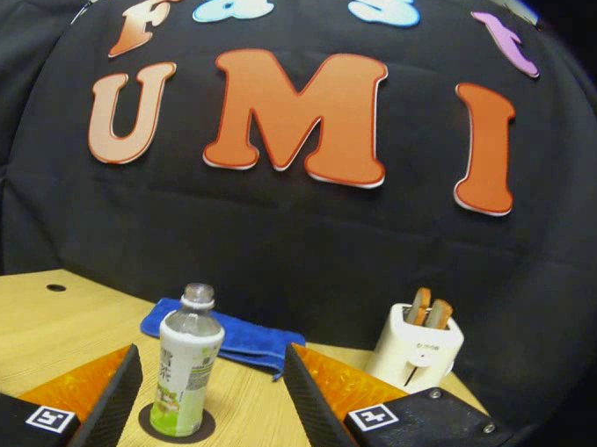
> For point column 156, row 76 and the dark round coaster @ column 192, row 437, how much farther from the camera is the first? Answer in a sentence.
The difference in camera distance, point column 156, row 76 minus the dark round coaster @ column 192, row 437, is 32 centimetres.
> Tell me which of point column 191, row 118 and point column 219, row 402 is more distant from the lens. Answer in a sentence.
Between point column 219, row 402 and point column 191, row 118, the one that lies farther from the camera is point column 191, row 118.
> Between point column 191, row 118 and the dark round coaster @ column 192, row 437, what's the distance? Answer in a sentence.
distance from point column 191, row 118 to the dark round coaster @ column 192, row 437 is roughly 63 centimetres
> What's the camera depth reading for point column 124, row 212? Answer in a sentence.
Point column 124, row 212 lies at roughly 54 centimetres from the camera.
